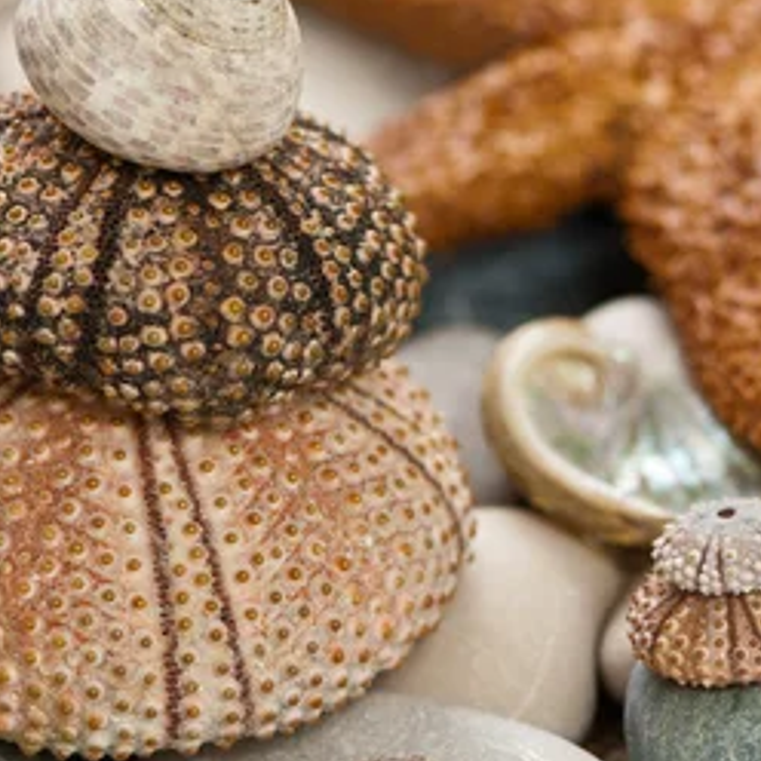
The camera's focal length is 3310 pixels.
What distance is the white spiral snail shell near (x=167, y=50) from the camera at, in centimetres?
Estimated at 29.6 cm.
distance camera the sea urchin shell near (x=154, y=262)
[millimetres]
That's 299 mm.
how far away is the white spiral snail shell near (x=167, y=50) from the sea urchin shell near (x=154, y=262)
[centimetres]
It comes to 1.9 cm.
